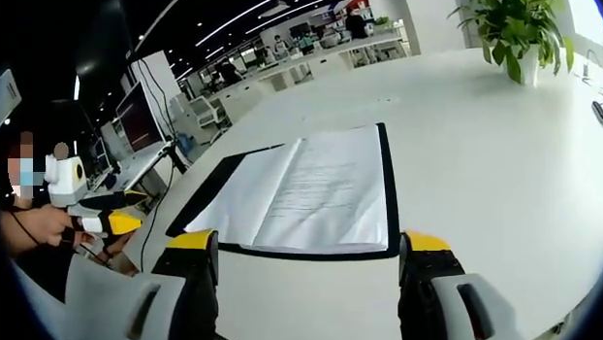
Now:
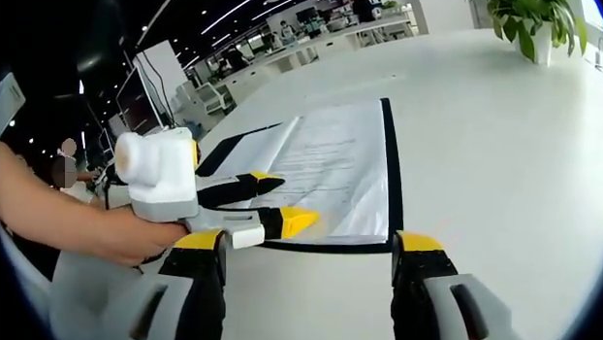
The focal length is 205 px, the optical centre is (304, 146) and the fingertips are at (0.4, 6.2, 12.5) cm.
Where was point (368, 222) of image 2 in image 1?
[371, 232]
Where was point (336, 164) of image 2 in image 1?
[340, 185]
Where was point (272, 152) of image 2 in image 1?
[279, 172]
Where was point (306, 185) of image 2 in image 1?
[314, 202]
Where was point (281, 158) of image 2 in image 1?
[288, 178]
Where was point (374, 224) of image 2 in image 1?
[376, 234]
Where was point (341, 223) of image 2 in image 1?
[348, 233]
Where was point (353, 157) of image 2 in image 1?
[355, 179]
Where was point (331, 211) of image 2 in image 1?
[337, 223]
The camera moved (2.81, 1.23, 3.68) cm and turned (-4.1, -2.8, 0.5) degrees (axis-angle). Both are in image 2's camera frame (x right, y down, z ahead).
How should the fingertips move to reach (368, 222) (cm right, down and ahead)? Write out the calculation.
Same point in image 1: (371, 232)
Lens distortion: too large to triangulate
Estimated depth: about 17.6 cm
Right of the camera: about 6.0 cm
Down from the camera: about 7.2 cm
Offset = (right, down, depth) - fingertips = (6.0, 7.2, 17.6) - (0.4, 6.2, 12.5) = (5.6, 1.0, 5.1) cm
Would closing now pinch that exact spot? no
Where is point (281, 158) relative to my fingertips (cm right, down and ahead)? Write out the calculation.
Same point in image 1: (288, 178)
Lens distortion: small
With the camera's turn undone = (288, 178) rotated by (4.1, 2.8, -0.5) degrees = (298, 163)
Disparity in x = 298 - 281 = 17 px
Pixels from centre = 298 - 304 = -6 px
Depth = (focal length * move right - pixels from centre * move ahead) / disparity = (205 * 2.81 - (-6) * 3.68) / 17 = (576.05 - (-22.08)) / 17 = 598.13 / 17 = 35.2 cm
Right of the camera = (x - centre x) * depth / focal length = (281 - 304) * 35.2 / 205 = -3.9 cm
Down from the camera = (y - centre y) * depth / focal length = (158 - 146) * 35.2 / 205 = 2.1 cm
Offset = (right, down, depth) - fingertips = (-3.9, 2.1, 35.2) - (0.4, 6.2, 12.5) = (-4.3, -4.1, 22.7) cm
Would closing now pinch that exact spot? no
